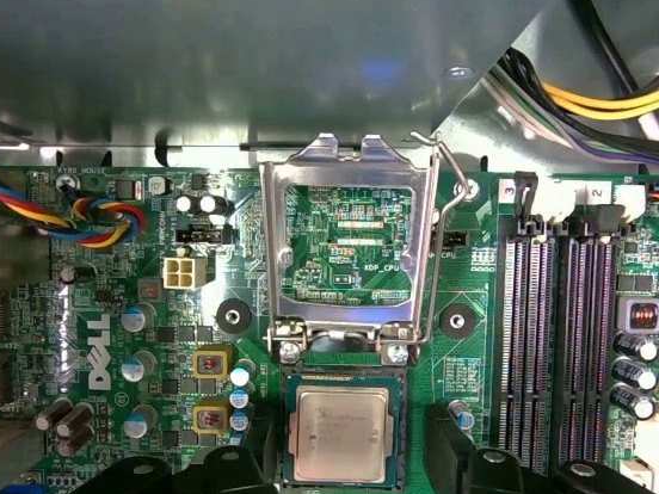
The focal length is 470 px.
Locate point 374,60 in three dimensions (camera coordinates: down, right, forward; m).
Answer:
(-0.032, 0.008, 0.083)

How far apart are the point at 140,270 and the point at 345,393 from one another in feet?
0.262

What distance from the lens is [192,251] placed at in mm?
158

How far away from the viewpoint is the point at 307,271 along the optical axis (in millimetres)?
157

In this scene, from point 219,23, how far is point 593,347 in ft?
0.477

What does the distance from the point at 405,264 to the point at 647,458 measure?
10.2cm

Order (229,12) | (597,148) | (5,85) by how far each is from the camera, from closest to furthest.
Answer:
(229,12), (5,85), (597,148)

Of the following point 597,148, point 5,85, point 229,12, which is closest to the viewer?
point 229,12

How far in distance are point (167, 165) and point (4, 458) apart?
0.346 feet

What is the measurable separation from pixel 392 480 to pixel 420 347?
0.046 m

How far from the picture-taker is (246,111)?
0.119 m

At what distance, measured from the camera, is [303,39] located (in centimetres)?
7.5

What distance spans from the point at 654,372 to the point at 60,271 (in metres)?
0.197

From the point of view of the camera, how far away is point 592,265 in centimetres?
15.0

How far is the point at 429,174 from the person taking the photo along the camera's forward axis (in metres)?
0.119

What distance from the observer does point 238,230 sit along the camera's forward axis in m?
0.158

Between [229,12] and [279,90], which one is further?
[279,90]

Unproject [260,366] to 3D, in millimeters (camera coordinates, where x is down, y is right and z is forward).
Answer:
(41, -23, 158)

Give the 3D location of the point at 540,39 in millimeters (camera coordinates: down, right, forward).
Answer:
(-71, 73, 164)

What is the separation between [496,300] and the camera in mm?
155

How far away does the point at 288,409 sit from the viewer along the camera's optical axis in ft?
0.502

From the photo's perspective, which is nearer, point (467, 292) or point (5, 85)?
point (5, 85)
